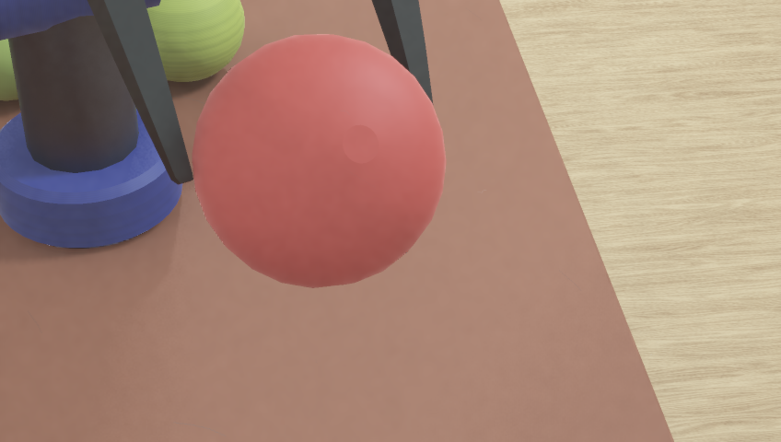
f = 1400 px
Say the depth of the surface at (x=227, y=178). 36.0 centimetres
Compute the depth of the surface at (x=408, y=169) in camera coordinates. 36.3 centimetres
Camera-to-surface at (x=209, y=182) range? 36.6 centimetres
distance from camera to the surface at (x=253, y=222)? 36.0 centimetres
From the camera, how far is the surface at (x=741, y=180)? 190.4 centimetres
